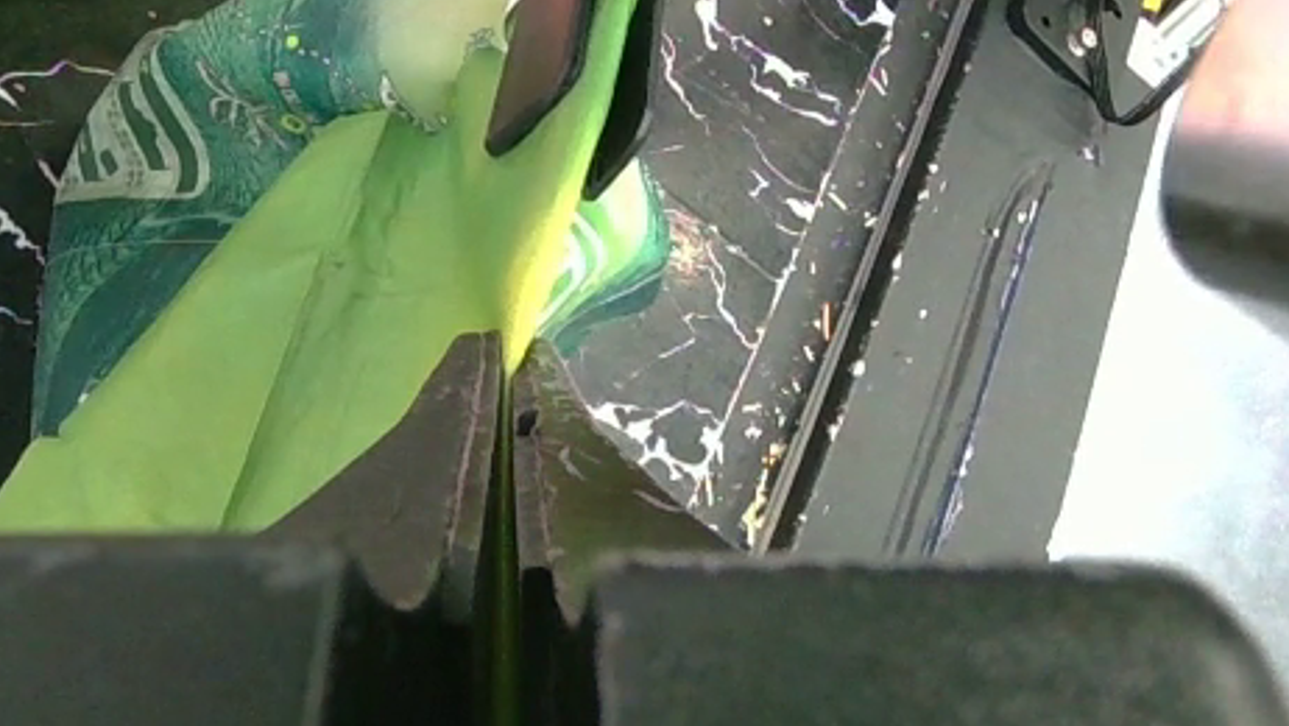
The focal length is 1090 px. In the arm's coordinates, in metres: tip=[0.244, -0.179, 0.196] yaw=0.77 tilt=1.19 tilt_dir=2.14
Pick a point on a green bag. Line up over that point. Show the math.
Green bag: at (285, 213)
Spot straight below the gripper: (224, 448)
Offset right in the image: about -0.021 m (measured in the arm's xy plane; from this camera angle, the point appears right of the landing spot)
Offset up in the image: about 0.030 m
Image right, in the arm's axes = (cos(yaw), sin(yaw)) = (cos(0.77), sin(0.77)) = (0.718, 0.696)
Image up, in the arm's axes = (-sin(yaw), cos(yaw)) = (-0.696, 0.718)
Move = offset right * image right + offset up * image up = -0.021 * (0.718, 0.696) + 0.030 * (-0.696, 0.718) = (-0.036, 0.007) m
Goal = tip + move = (0.244, -0.179) + (-0.036, 0.007) = (0.208, -0.172) m
Length of the move = sqrt((-0.036)^2 + 0.007^2) = 0.037 m
Lined up already (within 0.02 m)? 0.037 >= 0.02, so no
